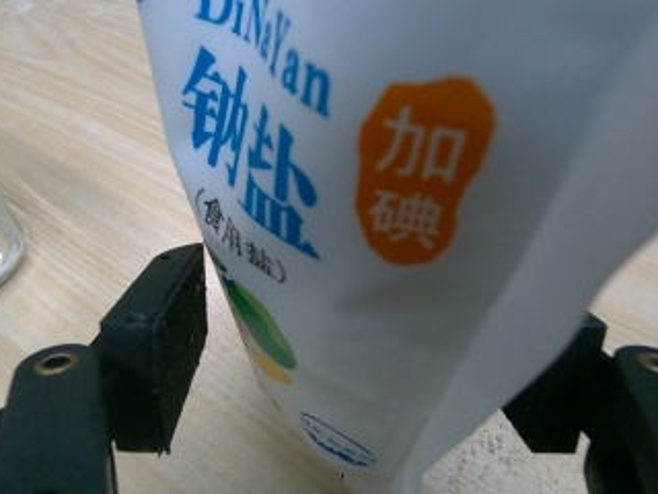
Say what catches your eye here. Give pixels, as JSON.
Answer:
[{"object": "white salt bag", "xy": [432, 186]}]

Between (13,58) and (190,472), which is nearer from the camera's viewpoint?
(190,472)

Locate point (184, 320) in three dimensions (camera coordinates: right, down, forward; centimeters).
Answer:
(-2.7, 1.3, 8.0)

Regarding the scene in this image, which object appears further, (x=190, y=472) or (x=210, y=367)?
(x=210, y=367)

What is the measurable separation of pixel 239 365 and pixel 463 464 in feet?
0.242

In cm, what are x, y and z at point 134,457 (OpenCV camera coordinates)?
(-5.6, 6.1, 12.4)

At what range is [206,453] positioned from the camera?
0.127m

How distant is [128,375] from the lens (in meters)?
0.067

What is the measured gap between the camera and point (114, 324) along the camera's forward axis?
0.067 meters

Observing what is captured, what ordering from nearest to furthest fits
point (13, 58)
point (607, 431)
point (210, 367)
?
point (607, 431) → point (210, 367) → point (13, 58)

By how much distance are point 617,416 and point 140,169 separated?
0.197 meters

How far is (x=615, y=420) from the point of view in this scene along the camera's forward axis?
6.6cm

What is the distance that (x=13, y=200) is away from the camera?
185 millimetres

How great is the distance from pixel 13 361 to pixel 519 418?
14.9cm

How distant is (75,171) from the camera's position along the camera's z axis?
19.8 centimetres

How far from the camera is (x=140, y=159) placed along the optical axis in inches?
8.15

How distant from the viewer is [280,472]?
126mm

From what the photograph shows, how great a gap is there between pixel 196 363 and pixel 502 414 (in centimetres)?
10.2
